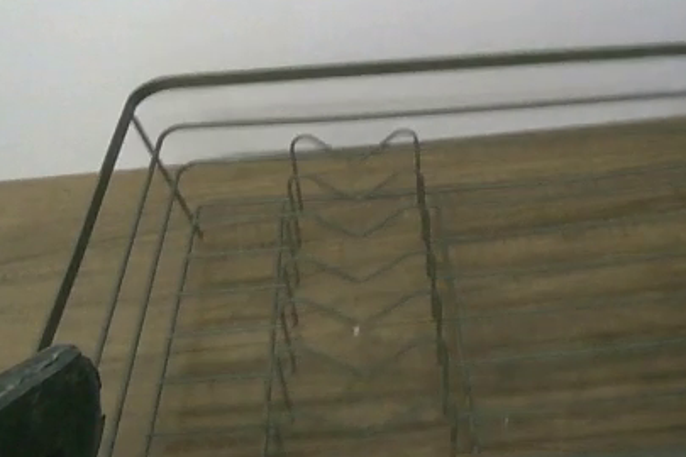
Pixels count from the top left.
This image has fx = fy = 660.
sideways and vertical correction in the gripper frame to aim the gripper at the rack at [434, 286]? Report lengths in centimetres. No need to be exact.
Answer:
right by 2; down by 19
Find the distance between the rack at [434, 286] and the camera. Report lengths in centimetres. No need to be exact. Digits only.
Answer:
43
